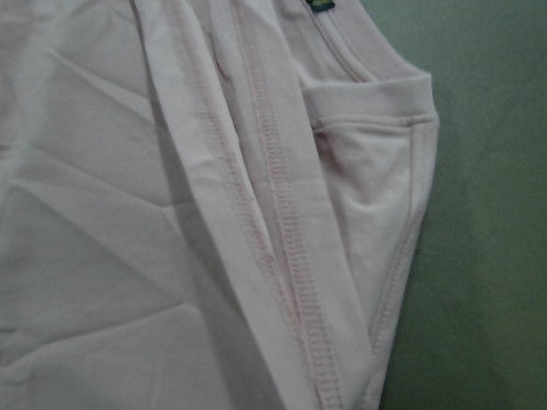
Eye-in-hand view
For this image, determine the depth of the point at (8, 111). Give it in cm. 23.3 cm
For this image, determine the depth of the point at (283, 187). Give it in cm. 21.3 cm
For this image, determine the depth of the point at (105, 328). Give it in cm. 20.2 cm
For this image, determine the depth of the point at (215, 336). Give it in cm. 19.8 cm
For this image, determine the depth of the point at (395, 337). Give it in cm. 19.4 cm
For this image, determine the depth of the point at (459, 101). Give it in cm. 21.9 cm
